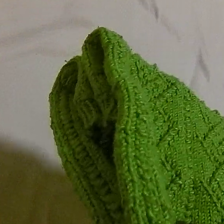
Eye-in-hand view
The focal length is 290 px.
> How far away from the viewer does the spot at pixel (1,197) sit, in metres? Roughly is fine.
Its depth is about 0.26 m.
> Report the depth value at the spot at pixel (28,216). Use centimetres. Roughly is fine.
Approximately 27 cm.
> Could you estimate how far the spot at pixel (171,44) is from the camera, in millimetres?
Around 592 mm.
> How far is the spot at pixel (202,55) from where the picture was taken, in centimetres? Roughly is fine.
About 66 cm from the camera.
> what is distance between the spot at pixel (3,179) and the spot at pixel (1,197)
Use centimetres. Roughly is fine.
~2 cm
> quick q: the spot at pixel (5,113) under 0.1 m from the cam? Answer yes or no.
No
